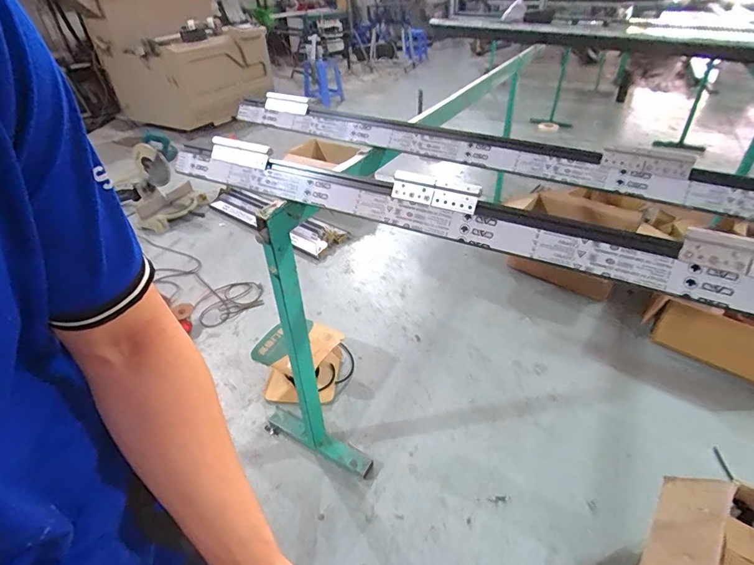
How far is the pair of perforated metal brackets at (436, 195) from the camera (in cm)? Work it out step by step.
Opposite edges: (392, 182), (478, 201)
Real span ≈ 15.5 cm
Span in the image = √((478 − 392)² + (201 − 182)²) = 88 px
Focal length ≈ 410 px
Distance = focal length × real span / span in the image = 410 × 15.5 / 88 = 72.2 cm
